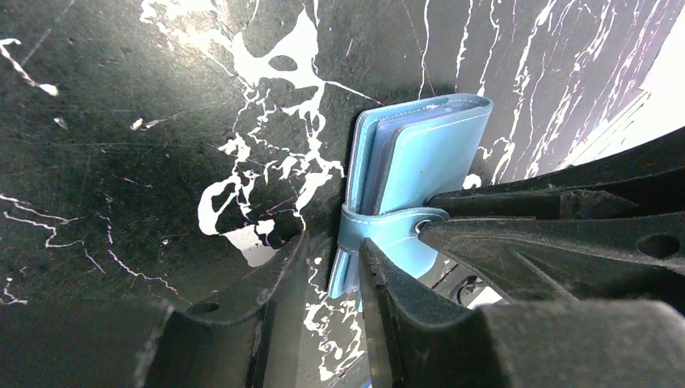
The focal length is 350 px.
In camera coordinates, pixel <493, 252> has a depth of 14 centimeters.
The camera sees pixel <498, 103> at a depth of 21 centimeters.
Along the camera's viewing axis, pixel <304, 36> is 10 centimeters out.
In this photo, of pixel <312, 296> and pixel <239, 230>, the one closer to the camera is pixel <239, 230>.
